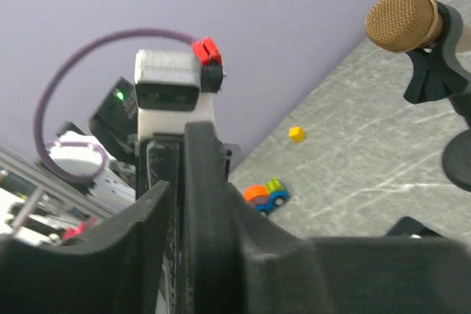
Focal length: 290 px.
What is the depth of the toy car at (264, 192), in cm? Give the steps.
Real size ≈ 6.1 cm
Edge pixels: (259, 184), (275, 208)
Size in pixels = sqrt((275 - 259)^2 + (208 - 184)^2) = 29 px
Distance from the camera = focal length * real size / size in pixels = 290 * 6.1 / 29 = 61.0 cm
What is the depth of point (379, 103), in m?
0.590
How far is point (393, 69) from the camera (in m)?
0.618
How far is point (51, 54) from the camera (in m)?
0.656
